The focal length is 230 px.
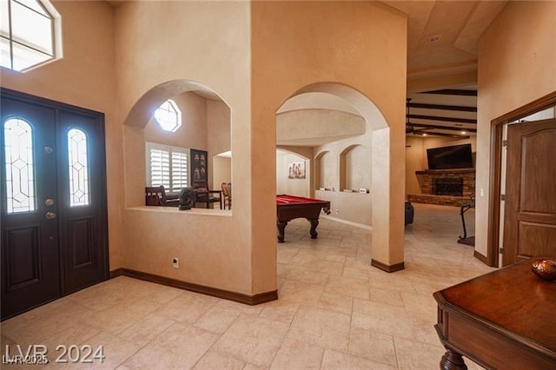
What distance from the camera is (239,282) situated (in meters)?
2.75

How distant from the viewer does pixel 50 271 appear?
2787 millimetres

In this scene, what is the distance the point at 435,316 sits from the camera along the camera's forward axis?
2.44 meters

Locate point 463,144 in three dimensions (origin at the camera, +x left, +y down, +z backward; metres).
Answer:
(-8.99, -1.96, -11.34)

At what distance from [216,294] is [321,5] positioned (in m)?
3.81

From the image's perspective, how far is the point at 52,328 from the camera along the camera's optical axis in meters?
2.28

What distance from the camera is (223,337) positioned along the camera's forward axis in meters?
2.13

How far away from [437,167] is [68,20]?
14348mm

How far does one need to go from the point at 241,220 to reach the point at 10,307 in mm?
2563

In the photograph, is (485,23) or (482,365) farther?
(485,23)

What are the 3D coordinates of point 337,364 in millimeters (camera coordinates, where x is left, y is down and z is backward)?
(-462, 1392, -1813)

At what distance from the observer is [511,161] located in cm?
344

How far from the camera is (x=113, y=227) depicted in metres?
3.41

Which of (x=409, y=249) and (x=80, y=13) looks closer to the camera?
(x=80, y=13)

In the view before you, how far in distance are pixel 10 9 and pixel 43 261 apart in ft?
9.46

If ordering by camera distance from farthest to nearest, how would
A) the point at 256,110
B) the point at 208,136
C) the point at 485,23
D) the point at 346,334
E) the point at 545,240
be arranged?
the point at 208,136 > the point at 485,23 > the point at 545,240 > the point at 256,110 > the point at 346,334

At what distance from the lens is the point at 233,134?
269 centimetres

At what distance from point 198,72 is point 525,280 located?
341cm

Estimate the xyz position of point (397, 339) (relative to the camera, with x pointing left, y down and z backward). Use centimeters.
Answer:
(-107, 138, -209)

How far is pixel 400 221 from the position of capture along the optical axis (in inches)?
141

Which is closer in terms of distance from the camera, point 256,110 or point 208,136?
point 256,110

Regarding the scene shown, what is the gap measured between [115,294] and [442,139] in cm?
1503

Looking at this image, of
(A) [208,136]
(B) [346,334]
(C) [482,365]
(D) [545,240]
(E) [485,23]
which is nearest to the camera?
(C) [482,365]
